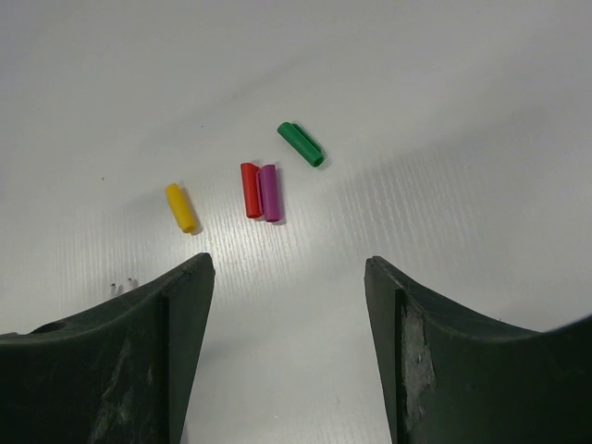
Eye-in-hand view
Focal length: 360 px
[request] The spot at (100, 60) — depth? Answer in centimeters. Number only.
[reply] 37.2
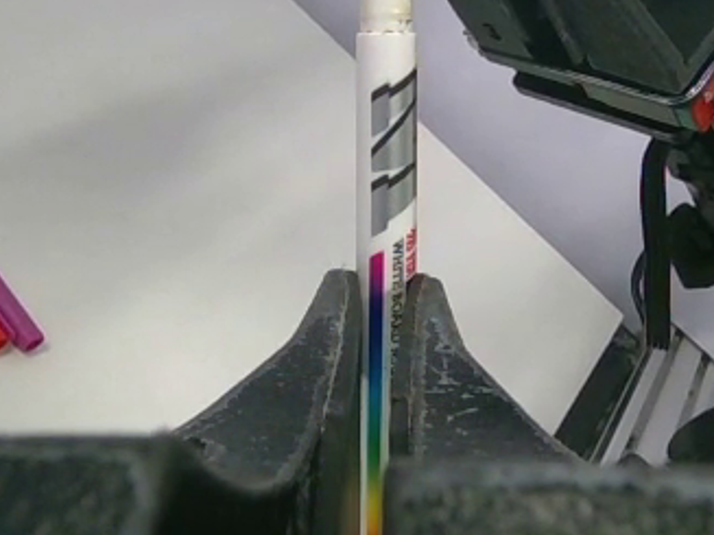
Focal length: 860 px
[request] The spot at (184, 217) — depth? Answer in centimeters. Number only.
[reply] 49.4
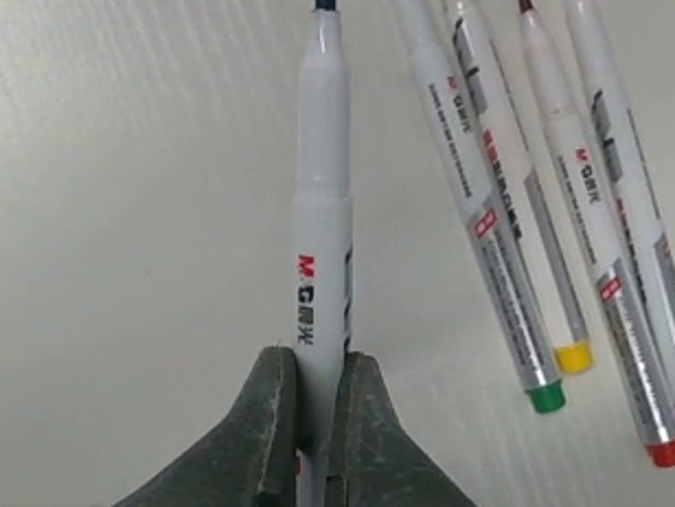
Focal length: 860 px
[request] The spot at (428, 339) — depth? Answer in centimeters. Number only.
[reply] 22.6
